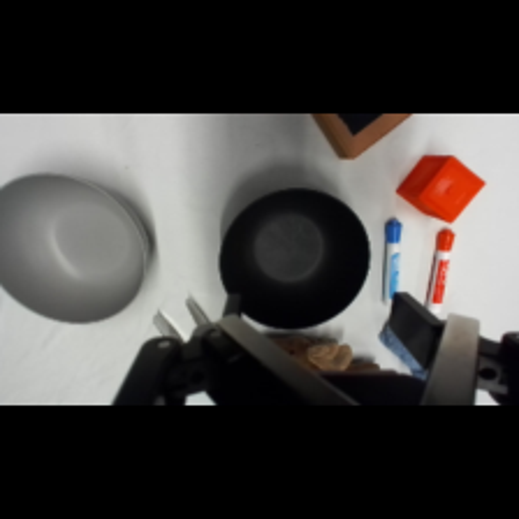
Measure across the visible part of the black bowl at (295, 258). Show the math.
True size ≈ 17.3 cm
Edge pixels: (221, 259), (369, 259)
Size in the image = 369 - 221 = 148 px
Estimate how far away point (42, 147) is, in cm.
32.6
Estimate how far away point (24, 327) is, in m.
0.40
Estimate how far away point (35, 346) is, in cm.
40.9
